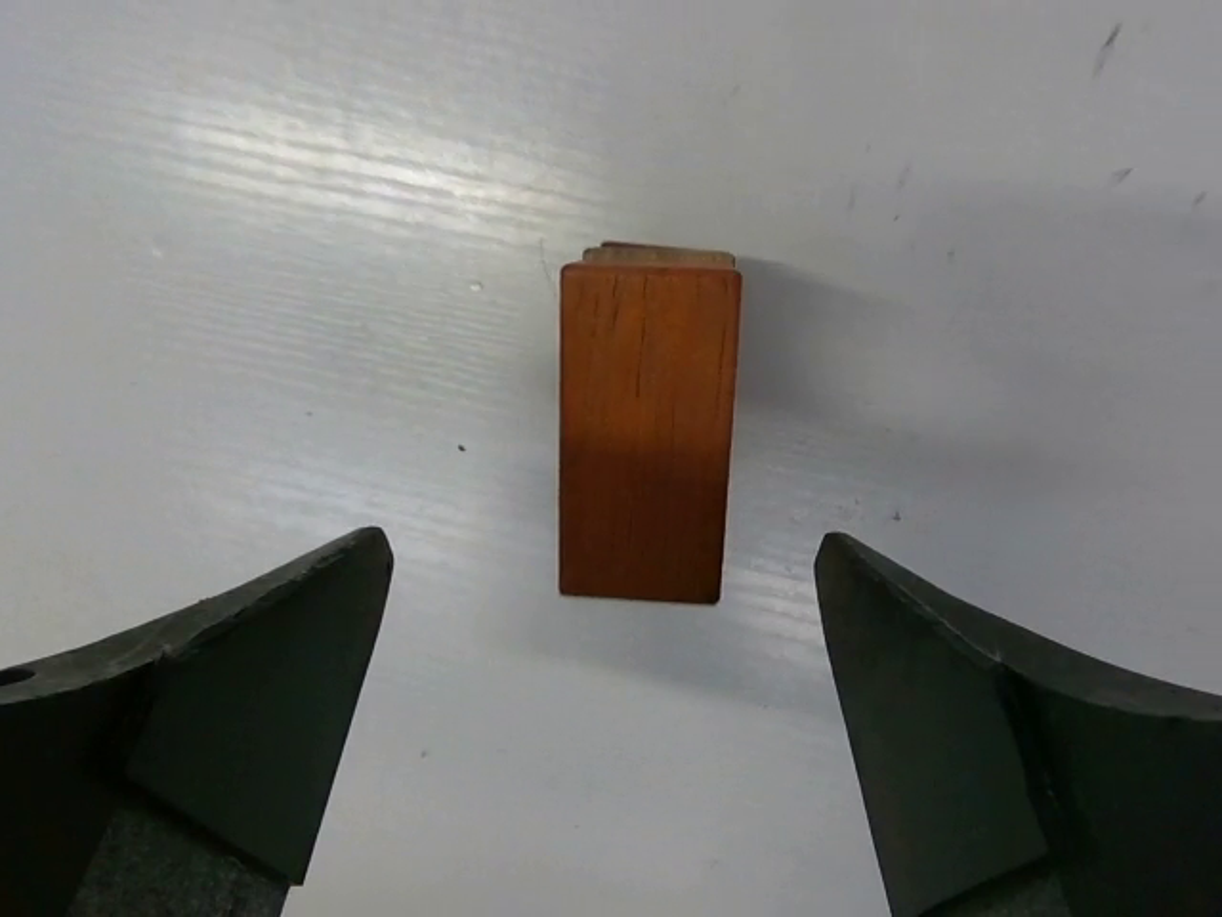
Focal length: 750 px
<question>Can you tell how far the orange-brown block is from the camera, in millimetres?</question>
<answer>123</answer>
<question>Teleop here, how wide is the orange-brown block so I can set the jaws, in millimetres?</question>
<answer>29</answer>
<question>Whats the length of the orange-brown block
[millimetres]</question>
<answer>60</answer>
